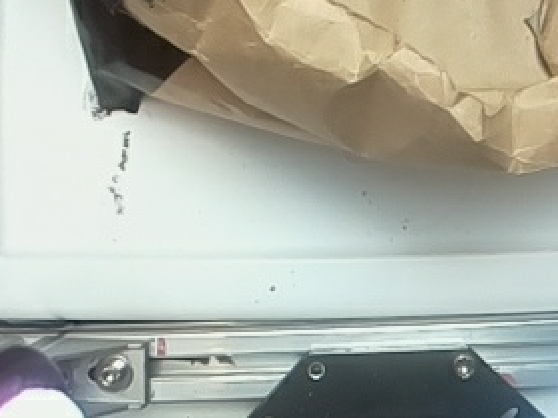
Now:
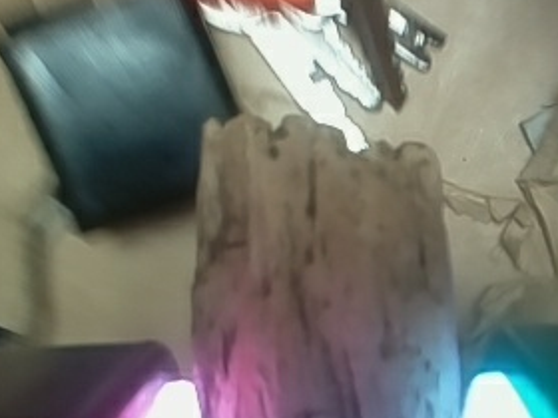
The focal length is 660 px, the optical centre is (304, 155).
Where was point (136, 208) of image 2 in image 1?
out of view
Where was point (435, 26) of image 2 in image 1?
out of view
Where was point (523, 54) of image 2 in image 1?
out of view
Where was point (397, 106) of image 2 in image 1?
out of view
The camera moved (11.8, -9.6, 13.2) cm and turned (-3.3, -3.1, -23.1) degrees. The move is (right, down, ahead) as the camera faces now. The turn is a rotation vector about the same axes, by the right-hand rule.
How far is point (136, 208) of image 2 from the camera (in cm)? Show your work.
Match in image 1: out of view, so can't triangulate
Depth ≈ 13.8 cm
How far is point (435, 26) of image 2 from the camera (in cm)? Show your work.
Match in image 1: out of view, so can't triangulate
Depth ≈ 15.8 cm
